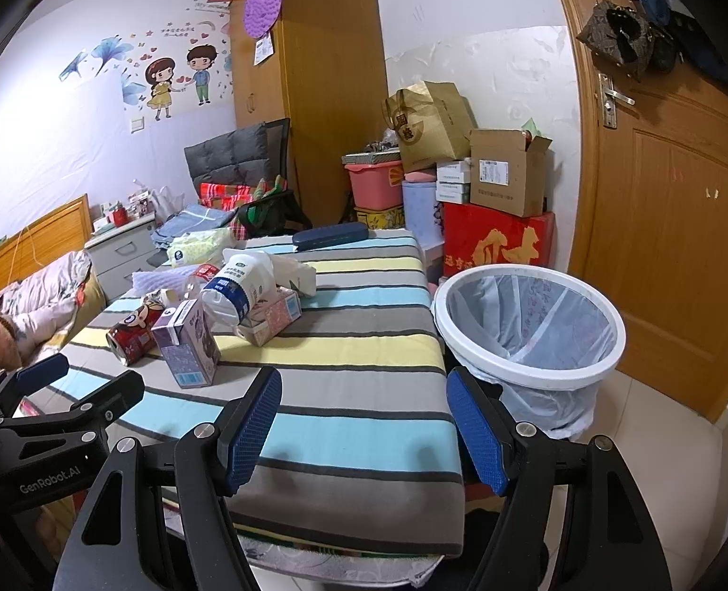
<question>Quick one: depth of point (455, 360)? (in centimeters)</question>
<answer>27.1cm</answer>
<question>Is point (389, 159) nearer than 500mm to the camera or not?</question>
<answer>no</answer>
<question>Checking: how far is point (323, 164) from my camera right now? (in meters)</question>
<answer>1.137m</answer>
